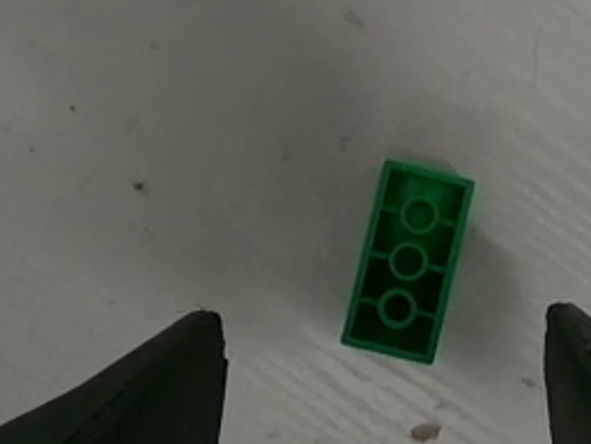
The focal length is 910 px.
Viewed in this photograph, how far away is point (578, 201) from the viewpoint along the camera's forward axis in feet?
0.511

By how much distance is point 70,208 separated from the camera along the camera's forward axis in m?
0.170

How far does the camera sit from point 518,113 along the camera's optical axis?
6.01 inches

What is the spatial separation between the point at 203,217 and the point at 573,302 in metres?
0.069

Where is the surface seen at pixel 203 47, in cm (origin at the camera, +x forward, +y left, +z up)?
(15.8, 1.5, 3.0)

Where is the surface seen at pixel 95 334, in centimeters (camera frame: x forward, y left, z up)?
(17.8, 3.7, -2.1)

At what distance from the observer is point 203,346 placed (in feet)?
0.444

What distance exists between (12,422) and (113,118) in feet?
0.242

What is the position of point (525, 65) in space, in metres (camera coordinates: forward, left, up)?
(0.150, -0.039, 0.026)

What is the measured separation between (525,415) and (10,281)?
0.100m

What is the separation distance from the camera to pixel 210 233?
0.168 metres

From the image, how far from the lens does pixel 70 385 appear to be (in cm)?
18.2

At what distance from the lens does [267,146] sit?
16.1cm

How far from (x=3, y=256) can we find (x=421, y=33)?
87 mm

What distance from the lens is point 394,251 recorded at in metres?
0.153

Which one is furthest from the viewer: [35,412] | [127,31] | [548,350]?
[127,31]

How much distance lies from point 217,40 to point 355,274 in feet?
0.157

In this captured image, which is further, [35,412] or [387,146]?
[387,146]

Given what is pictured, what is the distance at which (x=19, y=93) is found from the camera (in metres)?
0.165

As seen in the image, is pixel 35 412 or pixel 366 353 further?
pixel 366 353

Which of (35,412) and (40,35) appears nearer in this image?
(35,412)

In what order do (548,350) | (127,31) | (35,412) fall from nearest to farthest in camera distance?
(35,412) < (548,350) < (127,31)

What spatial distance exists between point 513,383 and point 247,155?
0.213 ft
